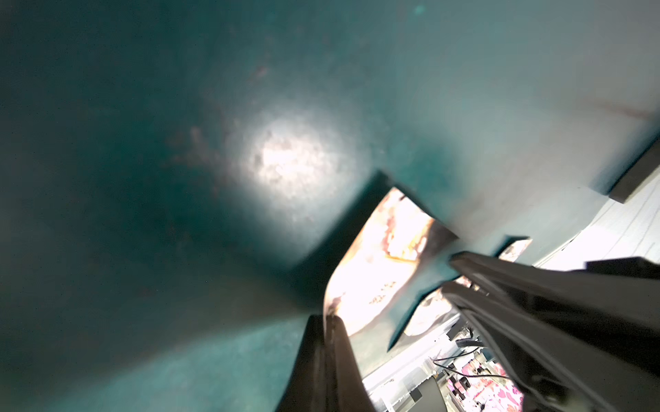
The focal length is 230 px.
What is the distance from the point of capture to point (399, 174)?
0.076m

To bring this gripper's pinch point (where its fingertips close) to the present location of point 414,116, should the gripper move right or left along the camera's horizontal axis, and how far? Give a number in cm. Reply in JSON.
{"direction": "right", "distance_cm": 2.5}

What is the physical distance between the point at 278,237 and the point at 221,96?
0.037 m

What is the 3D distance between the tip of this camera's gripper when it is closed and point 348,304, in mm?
15

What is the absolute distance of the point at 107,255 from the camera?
4.6cm

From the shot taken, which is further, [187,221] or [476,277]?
[476,277]

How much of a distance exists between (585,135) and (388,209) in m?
0.165

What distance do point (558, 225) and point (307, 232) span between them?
377mm

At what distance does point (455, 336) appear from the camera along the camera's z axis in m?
0.362

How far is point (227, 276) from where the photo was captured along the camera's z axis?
6.4 cm

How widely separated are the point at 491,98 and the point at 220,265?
0.319 ft

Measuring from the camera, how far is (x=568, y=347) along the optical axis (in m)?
0.106

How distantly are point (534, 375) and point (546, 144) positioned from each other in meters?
0.124

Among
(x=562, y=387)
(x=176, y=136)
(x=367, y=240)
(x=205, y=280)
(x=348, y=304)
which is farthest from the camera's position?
(x=562, y=387)

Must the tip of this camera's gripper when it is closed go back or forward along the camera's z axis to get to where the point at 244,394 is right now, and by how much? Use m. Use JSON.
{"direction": "forward", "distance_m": 0.021}

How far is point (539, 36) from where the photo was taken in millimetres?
72

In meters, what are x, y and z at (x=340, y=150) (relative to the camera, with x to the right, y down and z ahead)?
(0.004, -0.012, 0.059)

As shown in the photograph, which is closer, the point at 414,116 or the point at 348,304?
the point at 414,116

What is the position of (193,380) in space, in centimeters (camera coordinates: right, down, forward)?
(-4.9, 6.3, 8.6)

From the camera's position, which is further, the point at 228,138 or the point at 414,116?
the point at 414,116

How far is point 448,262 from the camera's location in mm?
155

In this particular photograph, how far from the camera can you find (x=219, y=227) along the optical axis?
0.054 meters

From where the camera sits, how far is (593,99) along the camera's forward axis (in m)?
0.120

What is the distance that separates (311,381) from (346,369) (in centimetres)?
1.1

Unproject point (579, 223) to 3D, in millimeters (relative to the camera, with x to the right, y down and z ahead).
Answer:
(423, 38, 386)

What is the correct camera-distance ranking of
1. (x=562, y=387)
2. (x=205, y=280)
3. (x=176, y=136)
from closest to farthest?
1. (x=176, y=136)
2. (x=205, y=280)
3. (x=562, y=387)

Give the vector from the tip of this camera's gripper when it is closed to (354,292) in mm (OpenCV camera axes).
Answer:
(13, -12, 7)
